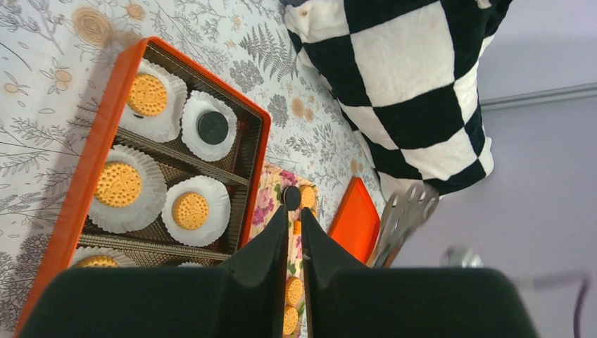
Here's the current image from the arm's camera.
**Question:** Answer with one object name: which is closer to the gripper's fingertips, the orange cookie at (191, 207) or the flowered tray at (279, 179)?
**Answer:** orange cookie

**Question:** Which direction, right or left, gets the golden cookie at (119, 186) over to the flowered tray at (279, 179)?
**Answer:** right

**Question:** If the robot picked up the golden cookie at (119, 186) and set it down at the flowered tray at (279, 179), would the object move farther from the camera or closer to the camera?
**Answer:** farther

